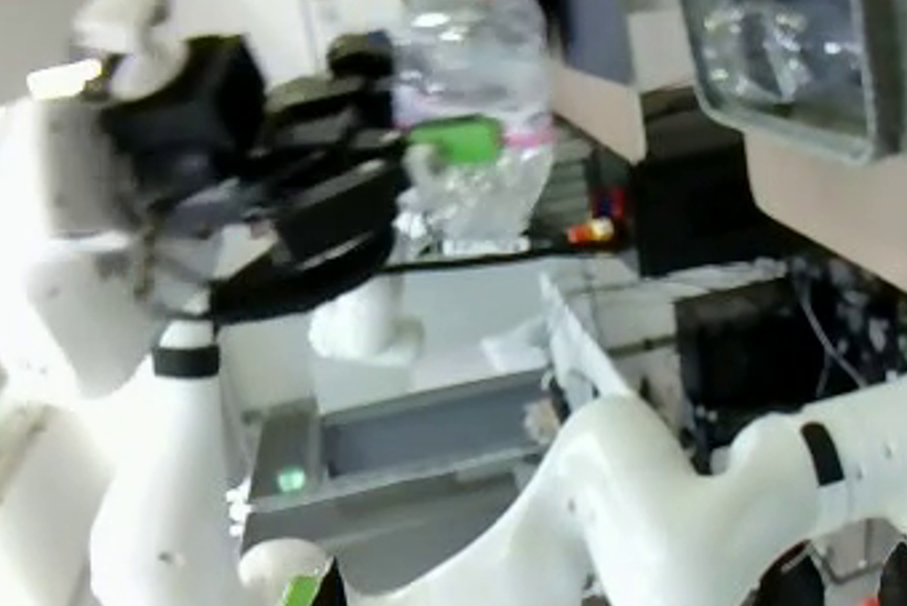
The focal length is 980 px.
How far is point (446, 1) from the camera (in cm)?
35.8
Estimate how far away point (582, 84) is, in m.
2.049
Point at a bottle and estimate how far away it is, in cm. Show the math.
Pixel: (470, 102)
Opposite edges: (397, 82), (548, 71)
Apparent span = sqrt((548 - 397)^2 + (82 - 71)^2) = 151 px
Actual span ≈ 6.3 cm
Distance from the camera = focal length * actual span / apparent span = 980 * 6.3 / 151 = 40.9 cm
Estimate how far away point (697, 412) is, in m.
2.891
